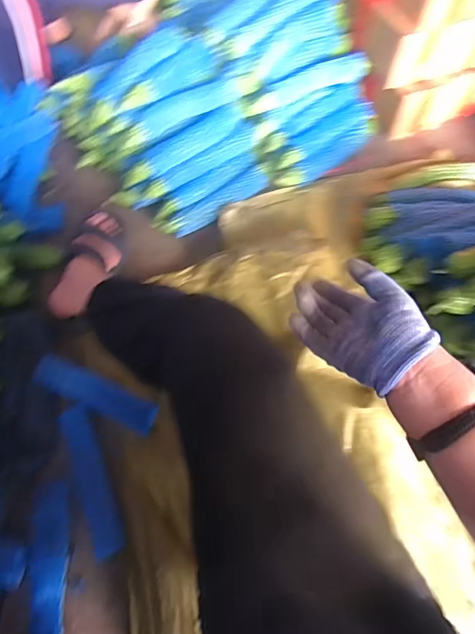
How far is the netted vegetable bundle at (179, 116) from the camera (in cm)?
96.8
